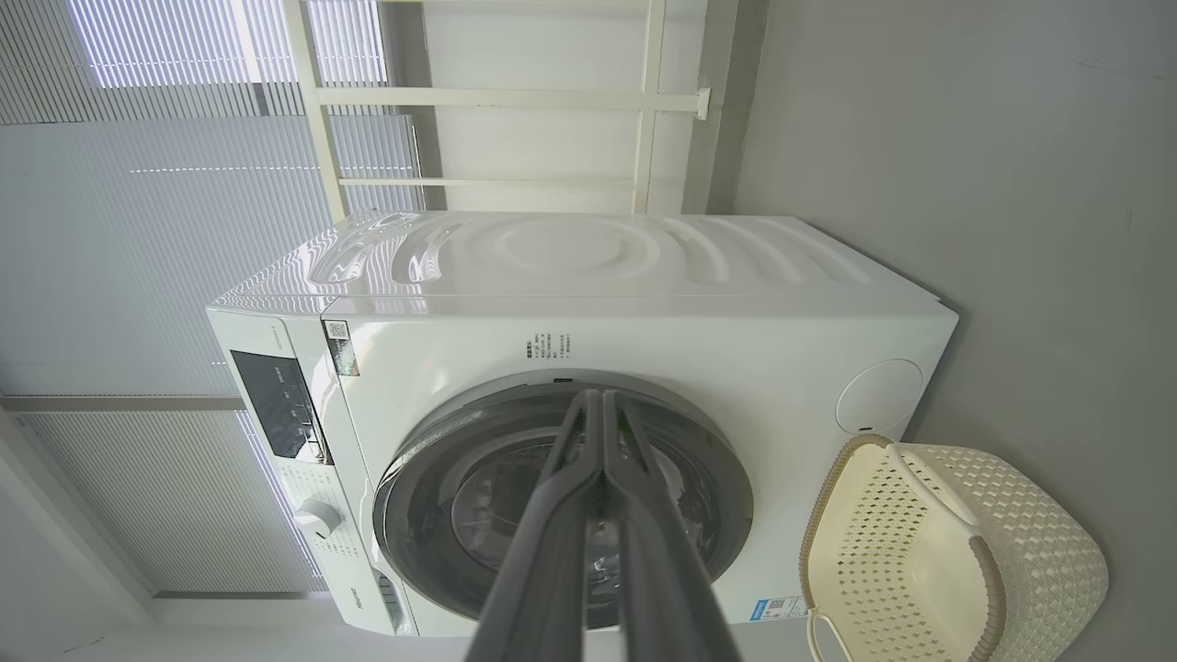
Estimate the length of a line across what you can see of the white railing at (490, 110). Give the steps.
Actual size ≈ 88.9 cm
Opposite edges: (305, 110), (706, 110)
Size in the image = 706 − 305 = 401 px
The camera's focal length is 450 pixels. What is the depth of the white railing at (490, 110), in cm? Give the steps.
Distance = focal length × actual size ÷ size in the image = 450 × 88.9 ÷ 401 = 99.8 cm
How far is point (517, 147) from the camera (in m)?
1.115
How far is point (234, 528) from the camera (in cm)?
167.6
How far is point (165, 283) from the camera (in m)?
1.218
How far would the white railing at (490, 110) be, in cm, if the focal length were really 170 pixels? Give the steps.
Distance = focal length × actual size ÷ size in the image = 170 × 88.9 ÷ 401 = 37.7 cm
